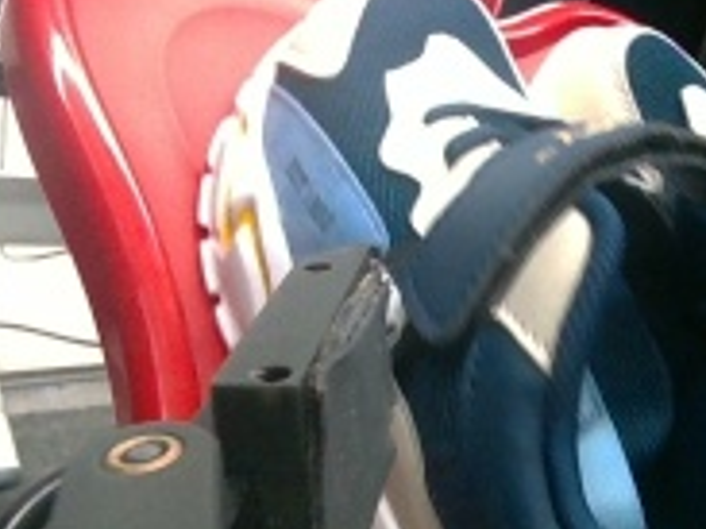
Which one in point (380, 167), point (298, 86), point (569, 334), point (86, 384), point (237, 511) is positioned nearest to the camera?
point (237, 511)

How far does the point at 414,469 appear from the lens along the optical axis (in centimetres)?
14.1

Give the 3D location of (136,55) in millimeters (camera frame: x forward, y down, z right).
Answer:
(232, -53, -53)

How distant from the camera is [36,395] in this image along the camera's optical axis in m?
1.75

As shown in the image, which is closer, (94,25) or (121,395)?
(121,395)

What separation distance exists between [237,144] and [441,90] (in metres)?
0.05

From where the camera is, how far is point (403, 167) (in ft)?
0.59

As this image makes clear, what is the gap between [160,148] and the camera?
0.22 metres

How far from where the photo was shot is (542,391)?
12.3 cm

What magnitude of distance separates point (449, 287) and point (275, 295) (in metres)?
0.04

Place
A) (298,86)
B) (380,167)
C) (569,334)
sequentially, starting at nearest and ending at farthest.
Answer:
(569,334)
(380,167)
(298,86)

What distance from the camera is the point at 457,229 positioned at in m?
0.14

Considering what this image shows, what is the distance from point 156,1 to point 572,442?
17.9 cm

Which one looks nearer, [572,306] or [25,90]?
[572,306]

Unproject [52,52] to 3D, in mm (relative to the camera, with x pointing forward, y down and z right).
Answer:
(217, -49, -68)

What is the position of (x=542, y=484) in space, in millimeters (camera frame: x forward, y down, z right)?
(119, 32, 28)

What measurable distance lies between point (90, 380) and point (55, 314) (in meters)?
0.25

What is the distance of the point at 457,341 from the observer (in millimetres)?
131

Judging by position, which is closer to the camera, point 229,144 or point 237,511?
point 237,511

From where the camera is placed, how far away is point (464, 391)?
128 millimetres

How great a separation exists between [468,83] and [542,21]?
145 millimetres

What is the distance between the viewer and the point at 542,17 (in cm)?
33.5
